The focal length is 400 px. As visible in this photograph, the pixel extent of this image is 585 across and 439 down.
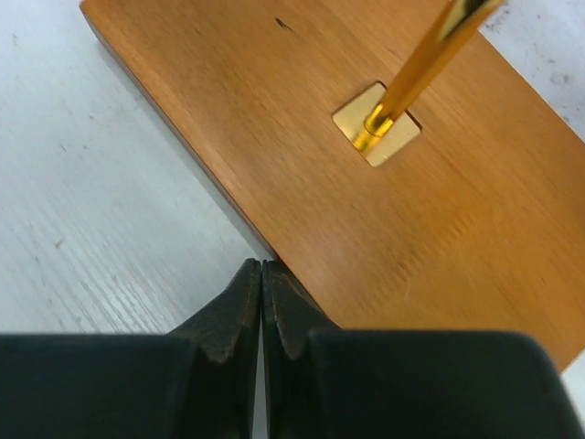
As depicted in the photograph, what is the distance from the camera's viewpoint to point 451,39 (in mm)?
97

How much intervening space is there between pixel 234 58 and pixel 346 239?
7.8 cm

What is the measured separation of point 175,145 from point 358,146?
7.2cm

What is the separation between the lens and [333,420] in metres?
0.03

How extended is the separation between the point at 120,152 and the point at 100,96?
0.03m

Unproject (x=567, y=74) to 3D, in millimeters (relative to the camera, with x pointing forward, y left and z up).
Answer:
(186, -125, 66)

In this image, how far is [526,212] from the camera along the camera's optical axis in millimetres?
147

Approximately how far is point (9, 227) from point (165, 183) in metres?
0.06

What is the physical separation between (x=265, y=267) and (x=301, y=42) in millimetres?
86

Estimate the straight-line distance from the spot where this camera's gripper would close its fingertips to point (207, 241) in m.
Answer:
0.02

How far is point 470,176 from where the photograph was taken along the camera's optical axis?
147 mm

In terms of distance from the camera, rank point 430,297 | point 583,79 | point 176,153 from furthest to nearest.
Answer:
point 583,79
point 176,153
point 430,297

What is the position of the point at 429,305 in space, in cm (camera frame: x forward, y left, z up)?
(13.6, -4.6, -2.9)

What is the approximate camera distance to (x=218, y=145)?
13.8 cm

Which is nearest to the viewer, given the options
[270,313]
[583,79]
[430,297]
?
[270,313]

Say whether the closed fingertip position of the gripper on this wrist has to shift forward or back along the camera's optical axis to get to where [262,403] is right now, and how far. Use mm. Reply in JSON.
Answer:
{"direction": "back", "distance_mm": 48}

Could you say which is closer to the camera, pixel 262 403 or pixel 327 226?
pixel 262 403

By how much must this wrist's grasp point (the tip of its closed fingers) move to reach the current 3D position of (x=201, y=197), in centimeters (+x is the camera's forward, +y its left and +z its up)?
(0.6, 2.4, 2.7)

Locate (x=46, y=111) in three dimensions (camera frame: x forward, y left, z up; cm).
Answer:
(15.4, 10.0, 4.4)

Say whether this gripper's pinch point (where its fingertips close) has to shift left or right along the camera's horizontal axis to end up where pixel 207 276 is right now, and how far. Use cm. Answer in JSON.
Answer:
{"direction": "left", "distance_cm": 2.1}

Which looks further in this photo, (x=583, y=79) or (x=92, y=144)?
(x=583, y=79)

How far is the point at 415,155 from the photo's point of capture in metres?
0.15

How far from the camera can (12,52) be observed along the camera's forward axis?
0.16m

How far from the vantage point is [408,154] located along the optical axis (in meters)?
0.15

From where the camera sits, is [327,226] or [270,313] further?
[327,226]

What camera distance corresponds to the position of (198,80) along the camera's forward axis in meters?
0.14

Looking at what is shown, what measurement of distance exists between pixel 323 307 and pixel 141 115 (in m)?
0.10
